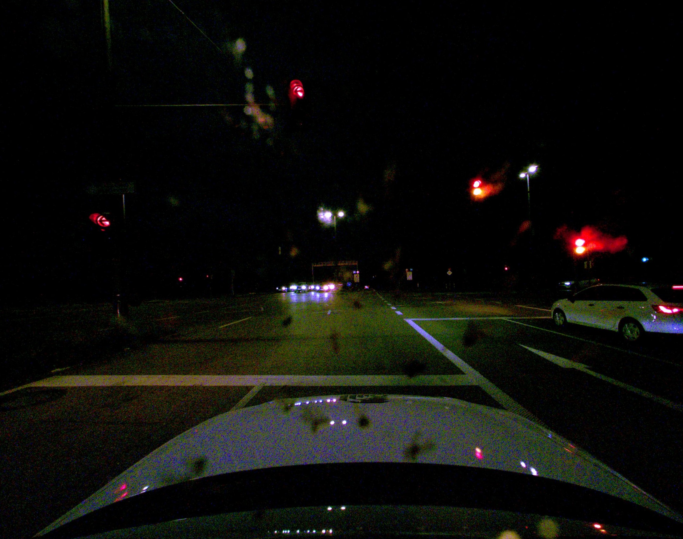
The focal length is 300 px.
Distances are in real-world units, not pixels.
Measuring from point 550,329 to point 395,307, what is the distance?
934 cm

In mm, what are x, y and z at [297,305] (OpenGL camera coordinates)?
(-3011, -2479, -20642)

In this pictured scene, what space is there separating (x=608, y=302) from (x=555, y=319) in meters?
2.05

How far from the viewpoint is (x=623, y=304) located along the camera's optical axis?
6.76 meters

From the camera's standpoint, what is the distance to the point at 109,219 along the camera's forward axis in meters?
7.93

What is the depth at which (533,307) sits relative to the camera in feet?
50.5

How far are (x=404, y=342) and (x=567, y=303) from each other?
5.49m

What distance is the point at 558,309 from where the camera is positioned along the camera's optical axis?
9178 mm

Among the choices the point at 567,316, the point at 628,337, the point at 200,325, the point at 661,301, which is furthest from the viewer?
the point at 200,325

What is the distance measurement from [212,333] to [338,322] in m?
4.35

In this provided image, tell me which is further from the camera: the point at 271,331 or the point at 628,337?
the point at 271,331

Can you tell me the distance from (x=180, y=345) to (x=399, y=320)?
7.28 meters

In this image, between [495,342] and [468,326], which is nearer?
[495,342]

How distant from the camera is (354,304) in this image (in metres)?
20.8

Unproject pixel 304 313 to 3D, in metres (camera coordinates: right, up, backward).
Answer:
(-1.86, -2.23, -15.27)

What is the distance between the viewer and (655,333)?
605cm

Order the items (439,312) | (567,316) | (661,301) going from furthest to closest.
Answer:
(439,312) > (567,316) > (661,301)

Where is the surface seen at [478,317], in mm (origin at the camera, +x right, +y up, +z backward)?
(5588, -1930, -11816)

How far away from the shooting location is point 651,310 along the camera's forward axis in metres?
6.15

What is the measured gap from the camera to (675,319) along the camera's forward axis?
5827 mm

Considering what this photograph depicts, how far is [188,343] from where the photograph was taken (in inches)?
315

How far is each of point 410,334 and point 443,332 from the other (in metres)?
1.03

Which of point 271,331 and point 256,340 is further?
point 271,331
